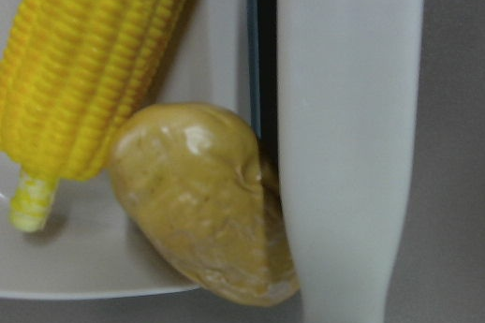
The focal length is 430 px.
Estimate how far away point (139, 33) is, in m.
0.15
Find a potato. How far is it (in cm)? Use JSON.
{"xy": [192, 178], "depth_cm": 14.5}
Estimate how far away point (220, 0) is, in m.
0.18
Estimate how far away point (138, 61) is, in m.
0.15
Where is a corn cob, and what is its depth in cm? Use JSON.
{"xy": [100, 7], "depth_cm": 14.0}
